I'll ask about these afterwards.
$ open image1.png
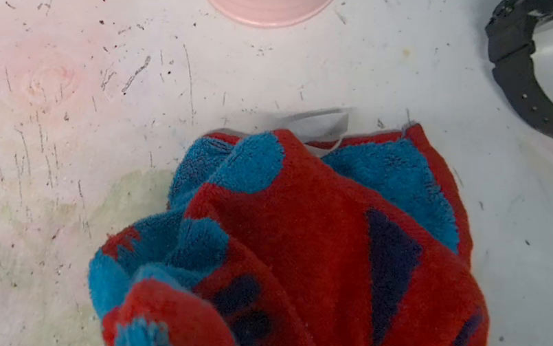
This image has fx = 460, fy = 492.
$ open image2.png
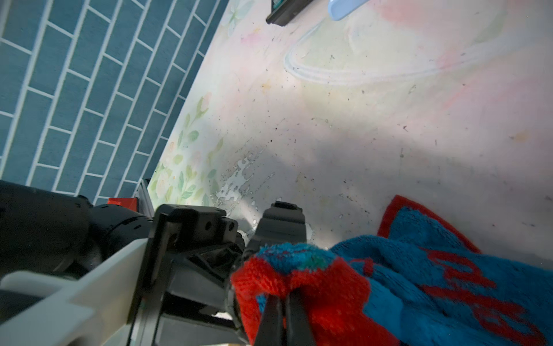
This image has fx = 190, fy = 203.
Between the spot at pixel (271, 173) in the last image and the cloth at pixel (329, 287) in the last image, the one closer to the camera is the cloth at pixel (329, 287) in the last image.
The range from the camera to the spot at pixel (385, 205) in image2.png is 18.2 centimetres.
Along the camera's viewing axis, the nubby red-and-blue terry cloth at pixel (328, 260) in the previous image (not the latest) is 20.9 centimetres out.
